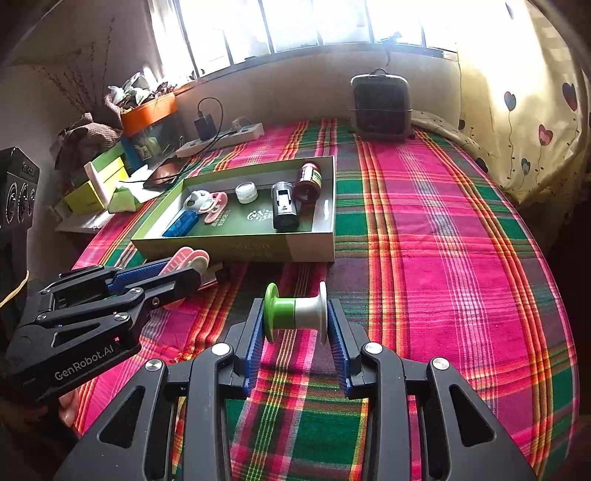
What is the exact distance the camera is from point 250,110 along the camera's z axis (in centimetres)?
59.5

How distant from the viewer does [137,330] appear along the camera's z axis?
0.267ft

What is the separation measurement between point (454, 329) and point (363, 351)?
0.108m

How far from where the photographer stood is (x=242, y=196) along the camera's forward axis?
28.3 centimetres

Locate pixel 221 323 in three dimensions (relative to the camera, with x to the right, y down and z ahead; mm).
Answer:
(-61, 62, 175)

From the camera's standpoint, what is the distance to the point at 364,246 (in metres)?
0.204

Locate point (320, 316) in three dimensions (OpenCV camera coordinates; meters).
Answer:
(0.012, 0.032, 0.103)

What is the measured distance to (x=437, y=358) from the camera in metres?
0.065

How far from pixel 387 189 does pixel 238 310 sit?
0.732ft

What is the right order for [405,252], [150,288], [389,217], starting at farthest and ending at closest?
[389,217] > [405,252] > [150,288]

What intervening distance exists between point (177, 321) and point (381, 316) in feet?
0.573

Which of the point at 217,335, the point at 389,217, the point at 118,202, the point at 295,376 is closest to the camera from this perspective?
the point at 295,376

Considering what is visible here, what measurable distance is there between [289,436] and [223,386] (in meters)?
0.083

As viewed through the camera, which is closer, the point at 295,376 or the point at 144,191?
the point at 295,376

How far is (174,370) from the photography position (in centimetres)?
6.7

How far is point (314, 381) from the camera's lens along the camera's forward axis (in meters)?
0.130

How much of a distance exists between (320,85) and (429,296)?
59.0cm

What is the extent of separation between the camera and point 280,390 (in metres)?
0.129

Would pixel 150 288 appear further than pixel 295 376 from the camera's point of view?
No

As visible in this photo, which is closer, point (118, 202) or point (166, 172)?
point (118, 202)

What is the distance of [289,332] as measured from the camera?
160 mm

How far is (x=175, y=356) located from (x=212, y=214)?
187 millimetres

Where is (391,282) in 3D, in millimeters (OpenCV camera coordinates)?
(79, 27, 172)
